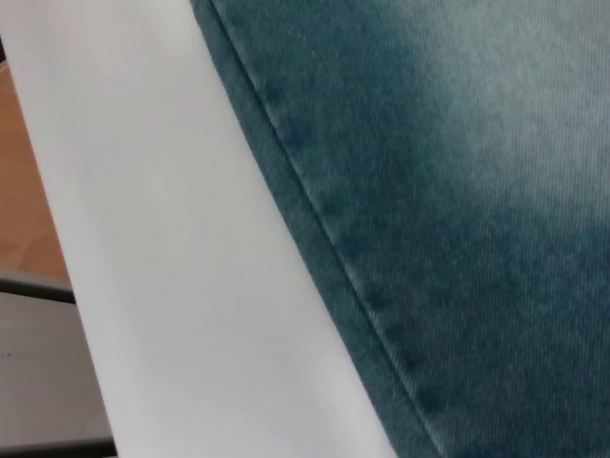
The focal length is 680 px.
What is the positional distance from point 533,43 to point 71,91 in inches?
7.34

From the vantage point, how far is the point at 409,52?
23.0cm

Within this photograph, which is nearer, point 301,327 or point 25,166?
point 301,327

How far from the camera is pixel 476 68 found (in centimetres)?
22.0

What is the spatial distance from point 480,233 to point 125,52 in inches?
6.49

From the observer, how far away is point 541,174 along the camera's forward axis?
205 millimetres

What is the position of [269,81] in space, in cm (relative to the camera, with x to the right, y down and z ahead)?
(-1.3, -5.4, 24.9)

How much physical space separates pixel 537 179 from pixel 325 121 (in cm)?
7.4

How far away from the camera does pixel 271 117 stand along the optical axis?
245mm

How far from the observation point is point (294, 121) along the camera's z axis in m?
0.24

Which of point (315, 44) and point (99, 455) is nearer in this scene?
point (315, 44)

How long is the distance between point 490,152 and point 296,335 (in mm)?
86

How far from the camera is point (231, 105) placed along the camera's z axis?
0.25 metres

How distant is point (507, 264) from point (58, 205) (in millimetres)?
179

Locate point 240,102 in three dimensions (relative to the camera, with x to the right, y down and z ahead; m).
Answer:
(-0.024, -0.047, 0.252)

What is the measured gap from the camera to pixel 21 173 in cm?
153.5

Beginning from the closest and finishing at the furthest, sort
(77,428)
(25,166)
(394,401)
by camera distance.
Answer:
(394,401), (77,428), (25,166)

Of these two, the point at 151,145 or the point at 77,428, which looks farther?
the point at 77,428

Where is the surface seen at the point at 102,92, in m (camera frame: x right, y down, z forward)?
(-0.084, -0.057, 0.281)

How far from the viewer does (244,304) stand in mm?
236

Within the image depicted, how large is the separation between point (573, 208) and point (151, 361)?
151mm

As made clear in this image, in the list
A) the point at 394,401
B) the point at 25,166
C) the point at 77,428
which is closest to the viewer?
the point at 394,401

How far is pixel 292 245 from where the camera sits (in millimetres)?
233
